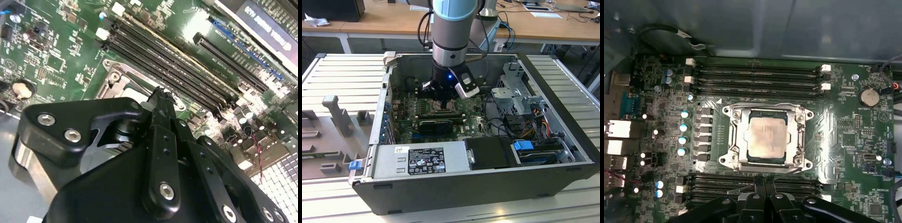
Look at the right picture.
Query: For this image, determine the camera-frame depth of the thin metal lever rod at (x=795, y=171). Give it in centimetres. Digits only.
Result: 20.0
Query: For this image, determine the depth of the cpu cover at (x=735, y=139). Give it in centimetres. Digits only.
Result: 20.2
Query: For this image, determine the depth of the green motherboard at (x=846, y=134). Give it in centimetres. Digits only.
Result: 20.6
